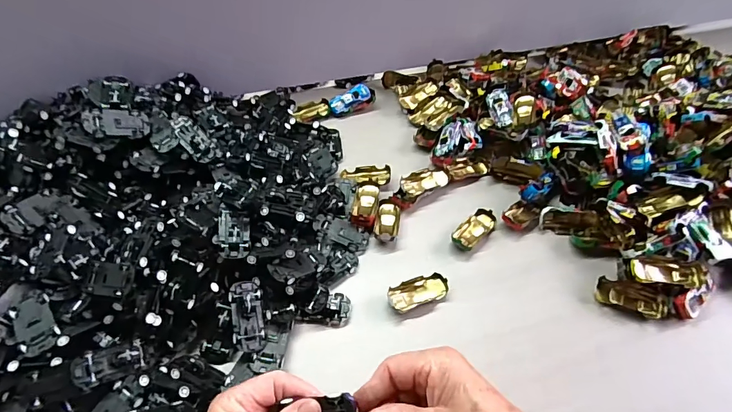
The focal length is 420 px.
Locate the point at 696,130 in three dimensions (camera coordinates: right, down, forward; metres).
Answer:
(0.405, -0.092, 0.519)

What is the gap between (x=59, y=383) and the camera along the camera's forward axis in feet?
1.235

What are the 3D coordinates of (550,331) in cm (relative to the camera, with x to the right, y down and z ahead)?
(17.9, 12.1, 41.0)

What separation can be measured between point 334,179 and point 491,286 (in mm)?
227

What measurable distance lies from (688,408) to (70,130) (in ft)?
2.208

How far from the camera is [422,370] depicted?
0.277 meters

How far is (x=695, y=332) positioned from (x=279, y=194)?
1.452 feet

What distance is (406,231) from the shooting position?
0.501m

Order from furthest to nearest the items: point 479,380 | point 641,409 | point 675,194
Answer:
point 675,194
point 641,409
point 479,380

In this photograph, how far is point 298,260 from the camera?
436 millimetres

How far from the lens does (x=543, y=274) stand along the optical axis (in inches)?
17.72

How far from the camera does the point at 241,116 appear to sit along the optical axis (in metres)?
0.610

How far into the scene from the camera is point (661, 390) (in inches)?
15.37

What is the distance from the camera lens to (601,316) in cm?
42.0

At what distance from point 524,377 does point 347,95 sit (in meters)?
0.429

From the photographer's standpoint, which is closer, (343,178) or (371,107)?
(343,178)

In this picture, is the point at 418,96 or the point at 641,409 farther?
the point at 418,96

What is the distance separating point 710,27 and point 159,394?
0.999 m

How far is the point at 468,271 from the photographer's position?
0.458 meters

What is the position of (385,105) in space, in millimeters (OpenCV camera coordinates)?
(30, -151, 636)

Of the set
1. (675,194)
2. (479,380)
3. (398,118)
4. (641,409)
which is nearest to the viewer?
(479,380)

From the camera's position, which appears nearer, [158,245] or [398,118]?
[158,245]

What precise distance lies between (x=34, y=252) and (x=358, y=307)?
1.073ft
